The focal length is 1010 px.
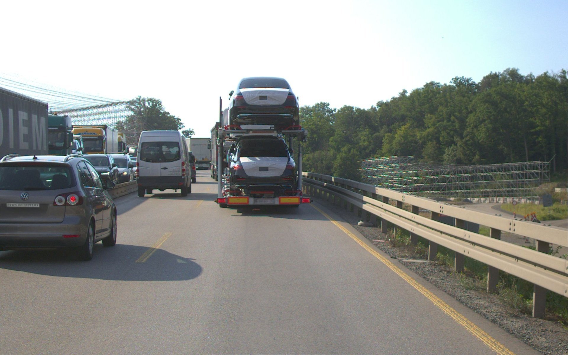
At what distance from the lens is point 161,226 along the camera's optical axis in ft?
75.0

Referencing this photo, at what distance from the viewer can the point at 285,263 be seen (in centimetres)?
1518

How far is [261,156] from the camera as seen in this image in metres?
27.1

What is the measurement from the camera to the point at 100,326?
935 cm

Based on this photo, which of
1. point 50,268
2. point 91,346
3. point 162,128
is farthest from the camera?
point 162,128

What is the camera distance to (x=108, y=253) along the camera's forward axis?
1647 cm

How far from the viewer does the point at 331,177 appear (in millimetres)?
40393

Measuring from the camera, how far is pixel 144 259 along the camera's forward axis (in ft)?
50.7

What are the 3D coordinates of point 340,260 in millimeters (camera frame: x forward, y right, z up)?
(15510, 889, -1315)

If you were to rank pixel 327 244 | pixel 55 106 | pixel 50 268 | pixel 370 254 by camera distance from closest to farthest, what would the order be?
pixel 50 268, pixel 370 254, pixel 327 244, pixel 55 106

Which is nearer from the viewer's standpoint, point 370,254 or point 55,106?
point 370,254

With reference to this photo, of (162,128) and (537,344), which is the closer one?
(537,344)

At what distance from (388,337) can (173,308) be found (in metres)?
2.64

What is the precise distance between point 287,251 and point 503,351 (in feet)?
29.1

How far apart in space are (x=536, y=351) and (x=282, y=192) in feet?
66.9

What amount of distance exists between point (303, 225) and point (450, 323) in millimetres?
13695

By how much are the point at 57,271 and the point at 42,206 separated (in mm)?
916

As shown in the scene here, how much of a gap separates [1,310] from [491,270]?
6.58m

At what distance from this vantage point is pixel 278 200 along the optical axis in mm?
26788

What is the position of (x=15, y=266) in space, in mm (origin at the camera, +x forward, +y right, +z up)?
(14392, -3790, -1312)

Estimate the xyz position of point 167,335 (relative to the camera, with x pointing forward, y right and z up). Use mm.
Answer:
(8844, -1002, -1402)

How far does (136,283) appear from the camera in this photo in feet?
41.5

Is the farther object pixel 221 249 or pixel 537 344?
pixel 221 249
